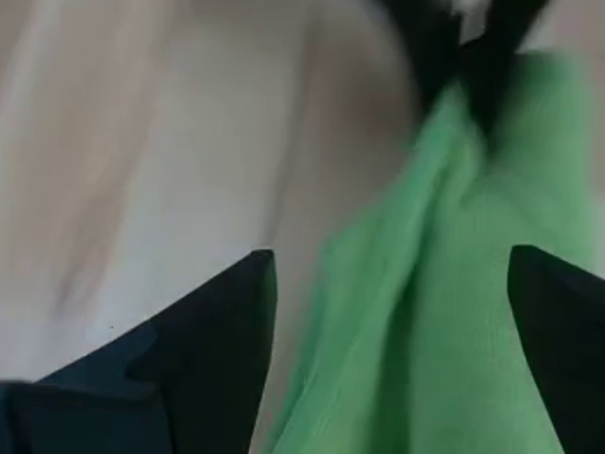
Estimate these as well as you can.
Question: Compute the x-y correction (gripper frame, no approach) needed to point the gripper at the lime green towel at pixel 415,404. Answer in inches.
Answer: Shift 0.5 inches to the right and 2.5 inches down.

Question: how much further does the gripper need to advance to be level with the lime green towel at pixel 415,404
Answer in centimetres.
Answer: 3.5 centimetres more.

